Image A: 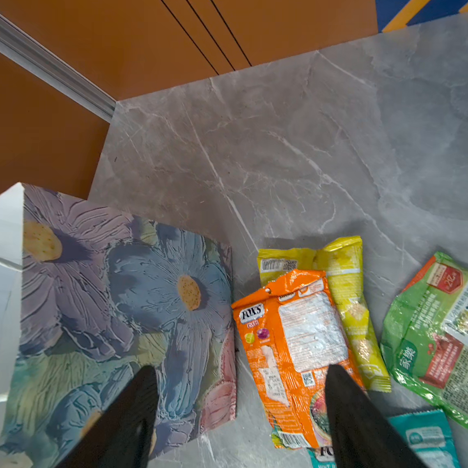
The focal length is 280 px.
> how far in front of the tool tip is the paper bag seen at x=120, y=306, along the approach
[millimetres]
103
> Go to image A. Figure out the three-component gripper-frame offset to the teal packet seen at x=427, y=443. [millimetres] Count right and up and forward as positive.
159, -175, 72
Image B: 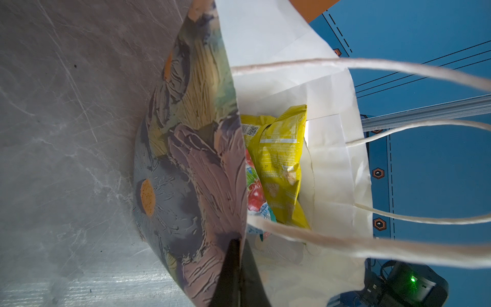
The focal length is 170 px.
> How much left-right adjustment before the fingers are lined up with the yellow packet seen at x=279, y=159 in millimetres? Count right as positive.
46
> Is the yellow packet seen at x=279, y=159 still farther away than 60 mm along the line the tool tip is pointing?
yes
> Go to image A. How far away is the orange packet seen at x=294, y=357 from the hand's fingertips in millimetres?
209
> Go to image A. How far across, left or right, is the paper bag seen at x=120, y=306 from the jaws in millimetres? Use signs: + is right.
-96
